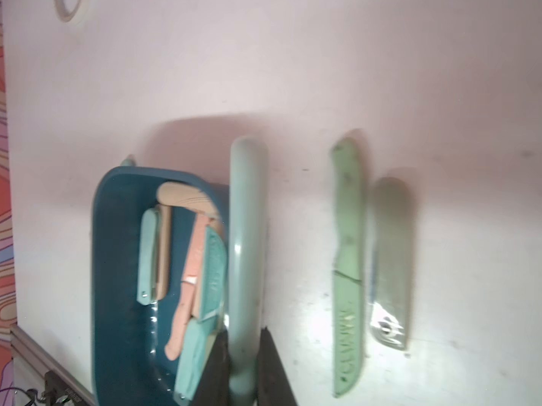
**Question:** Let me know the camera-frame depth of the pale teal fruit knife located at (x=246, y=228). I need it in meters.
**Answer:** 0.084 m

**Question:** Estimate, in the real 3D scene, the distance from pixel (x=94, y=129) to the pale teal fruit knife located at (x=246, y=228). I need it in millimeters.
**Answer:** 366 mm

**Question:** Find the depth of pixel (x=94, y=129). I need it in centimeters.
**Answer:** 33.9 cm

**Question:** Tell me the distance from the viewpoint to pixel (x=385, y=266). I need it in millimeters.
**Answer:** 172 mm

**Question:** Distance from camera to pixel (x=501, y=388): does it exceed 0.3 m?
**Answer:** No

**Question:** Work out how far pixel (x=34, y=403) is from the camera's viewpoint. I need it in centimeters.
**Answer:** 43.8 cm

